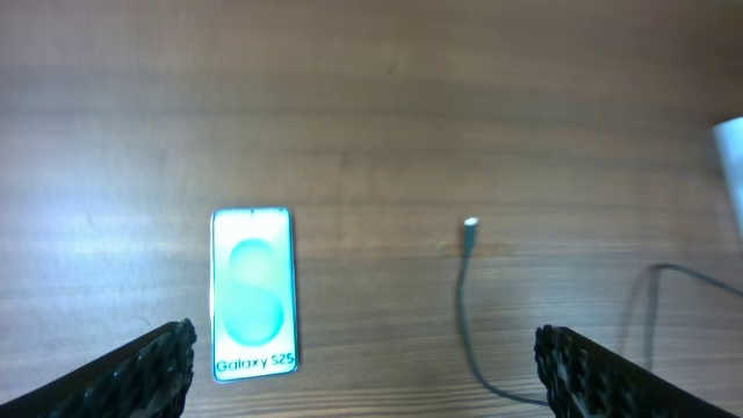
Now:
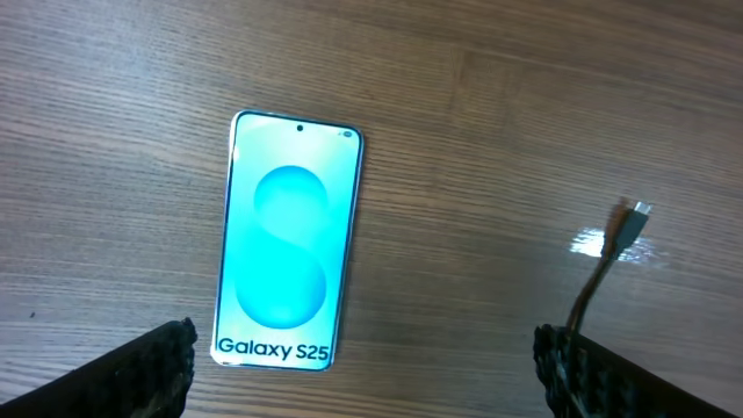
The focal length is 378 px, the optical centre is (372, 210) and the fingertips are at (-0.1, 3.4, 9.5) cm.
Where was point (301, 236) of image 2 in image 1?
[261, 281]
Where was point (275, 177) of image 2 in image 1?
[240, 247]
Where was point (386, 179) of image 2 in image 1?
[309, 237]
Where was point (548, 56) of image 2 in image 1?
[389, 151]
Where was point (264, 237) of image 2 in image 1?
[238, 286]
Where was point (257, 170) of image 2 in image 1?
[228, 245]
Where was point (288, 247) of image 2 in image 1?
[254, 289]
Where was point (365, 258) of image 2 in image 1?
[306, 289]
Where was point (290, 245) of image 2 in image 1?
[255, 288]
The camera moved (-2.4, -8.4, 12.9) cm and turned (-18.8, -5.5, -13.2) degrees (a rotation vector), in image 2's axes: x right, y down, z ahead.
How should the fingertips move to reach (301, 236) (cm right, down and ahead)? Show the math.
Match in image 1: (261, 281)
Lens distortion: small
With the camera's turn undone = (261, 281) rotated by (18.8, 5.5, 13.2) degrees = (300, 134)
Shift in y = 134 - 236 = -102 px
Pixels from centre = 134 - 210 = -76 px
Depth = (focal length × move down - pixels from centre × move ahead) / shift = (378 × (-8.4) - (-76) × 12.9) / (-102) = (-3175.2 - (-980.4)) / (-102) = -2194.8 / (-102) = 21.5 cm
Right of the camera = (x - centre x) × depth / focal length = (301 - 372) × 21.5 / 378 = -4.0 cm
Down from the camera = (y - centre y) × depth / focal length = (236 - 210) × 21.5 / 378 = 1.5 cm
Offset = (right, down, depth) - fingertips = (-4.0, 1.5, 21.5) - (-0.1, 3.4, 9.5) = (-3.9, -1.9, 12.0) cm
Between the fingers? no
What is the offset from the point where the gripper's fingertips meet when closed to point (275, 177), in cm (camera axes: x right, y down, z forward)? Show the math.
Match in image 1: (240, 247)
Lens distortion: small
With the camera's turn undone = (240, 247) rotated by (18.8, 5.5, 13.2) degrees = (285, 95)
Shift in y = 95 - 177 = -82 px
Pixels from centre = 95 - 210 = -115 px
Depth = (focal length × move down - pixels from centre × move ahead) / shift = (378 × (-8.4) - (-115) × 12.9) / (-82) = (-3175.2 - (-1483.5)) / (-82) = -1691.7 / (-82) = 20.6 cm
Right of the camera = (x - centre x) × depth / focal length = (275 - 372) × 20.6 / 378 = -5.3 cm
Down from the camera = (y - centre y) × depth / focal length = (177 - 210) × 20.6 / 378 = -1.8 cm
Offset = (right, down, depth) - fingertips = (-5.3, -1.8, 20.6) - (-0.1, 3.4, 9.5) = (-5.2, -5.2, 11.1) cm
Between the fingers? no
